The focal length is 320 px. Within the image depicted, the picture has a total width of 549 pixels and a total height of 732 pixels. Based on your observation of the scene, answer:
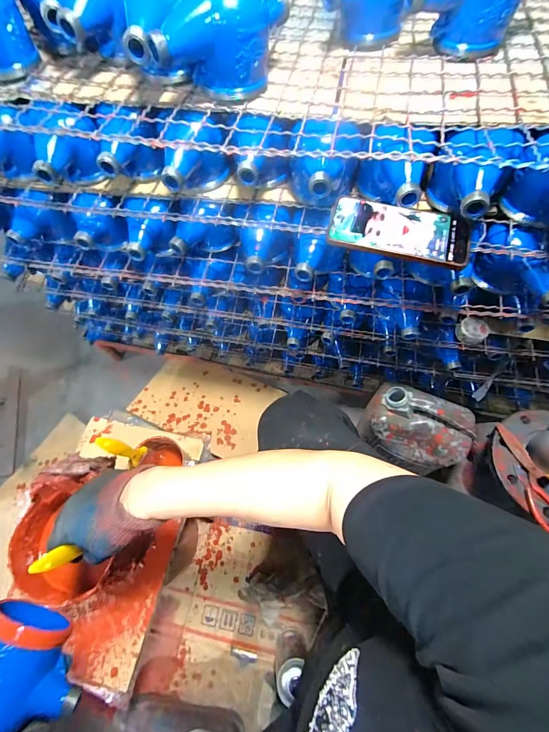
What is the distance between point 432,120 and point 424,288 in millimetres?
208

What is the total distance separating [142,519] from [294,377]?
1.807ft

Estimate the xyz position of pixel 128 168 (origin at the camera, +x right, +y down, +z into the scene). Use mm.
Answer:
(-198, -268, 430)

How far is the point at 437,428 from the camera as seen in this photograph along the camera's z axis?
623 mm

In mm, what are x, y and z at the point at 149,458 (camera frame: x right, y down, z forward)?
(-224, 166, 566)

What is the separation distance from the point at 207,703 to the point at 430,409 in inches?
29.18

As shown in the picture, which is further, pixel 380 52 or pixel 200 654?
pixel 200 654

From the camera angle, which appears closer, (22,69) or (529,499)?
(22,69)

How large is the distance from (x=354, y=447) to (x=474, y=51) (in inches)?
19.51

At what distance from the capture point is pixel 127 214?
1.420 ft

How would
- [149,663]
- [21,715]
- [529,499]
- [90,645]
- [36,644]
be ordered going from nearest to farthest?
1. [21,715]
2. [36,644]
3. [90,645]
4. [529,499]
5. [149,663]

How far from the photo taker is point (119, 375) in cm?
98.4

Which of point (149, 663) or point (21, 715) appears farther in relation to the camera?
point (149, 663)

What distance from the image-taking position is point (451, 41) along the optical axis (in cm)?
37.1

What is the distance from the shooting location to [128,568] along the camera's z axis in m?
0.538

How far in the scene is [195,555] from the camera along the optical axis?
745 millimetres

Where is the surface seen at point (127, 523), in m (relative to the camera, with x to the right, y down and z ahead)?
(-0.149, 0.160, 0.322)

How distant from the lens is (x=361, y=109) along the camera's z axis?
13.73 inches

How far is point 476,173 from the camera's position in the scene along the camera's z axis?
33.8 centimetres

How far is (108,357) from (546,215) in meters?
1.057

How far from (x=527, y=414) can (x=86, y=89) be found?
0.889 m

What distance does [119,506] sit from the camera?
0.326 metres

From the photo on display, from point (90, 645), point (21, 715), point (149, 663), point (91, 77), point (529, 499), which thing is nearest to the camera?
point (21, 715)
